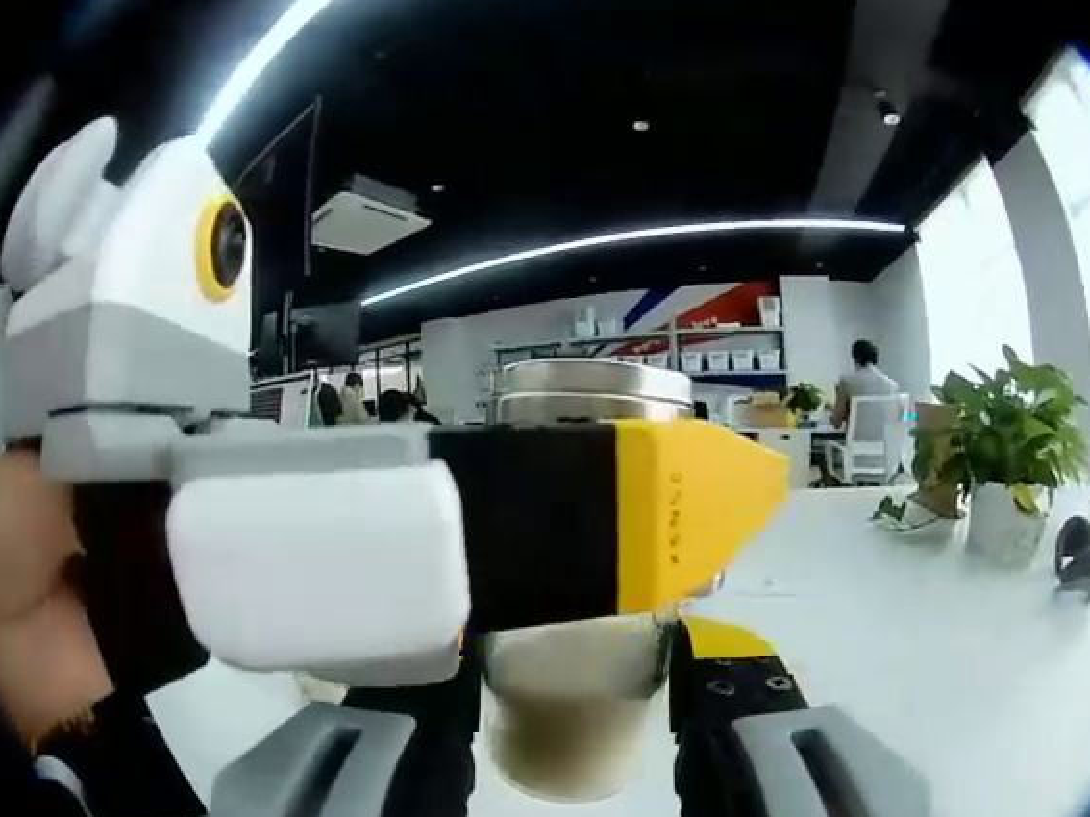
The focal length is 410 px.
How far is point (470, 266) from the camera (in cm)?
434.6
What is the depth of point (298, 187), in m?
0.445
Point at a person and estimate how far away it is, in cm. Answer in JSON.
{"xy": [866, 385], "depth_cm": 216.4}
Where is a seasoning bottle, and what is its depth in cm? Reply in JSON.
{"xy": [571, 725], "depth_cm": 8.1}
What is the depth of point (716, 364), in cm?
472.2
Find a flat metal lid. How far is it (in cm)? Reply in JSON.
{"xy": [593, 385], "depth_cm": 8.0}
